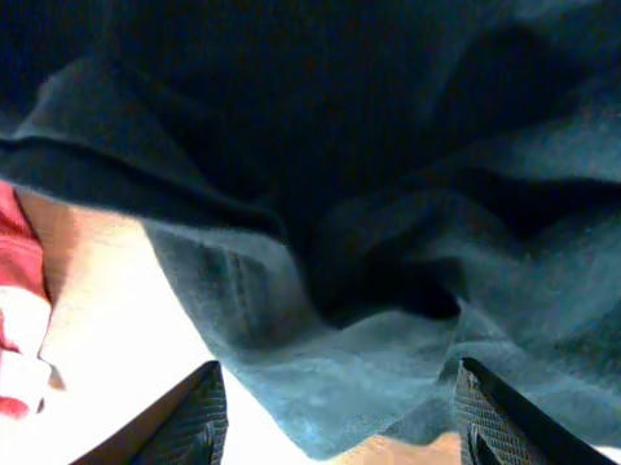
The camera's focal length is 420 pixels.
Input: I want to know how far the point at (431,172) is from the camera.
Output: The camera is 9.4 centimeters from the point at (431,172).
Input: Camera-to-point at (126,235) range?
Output: 16.6 centimeters, roughly.
Input: In this picture, how far from the camera is the point at (567,193)?
Output: Approximately 7.8 centimeters.
Input: Work out how far the point at (415,85) is from the camera's viewpoint.
Output: It's about 9.1 centimeters away.
Input: What's the camera depth reading for the point at (370,257)?
Output: I'd estimate 8.3 centimeters.
Input: how far the point at (567,193) from the point at (431,172)
Output: Straight line: 2.8 centimeters.
Input: Along the viewing direction, how far away is the point at (228,289)?
Output: Depth: 8.5 centimeters.
Input: depth of the point at (555,238)
Output: 7.3 centimeters, roughly.
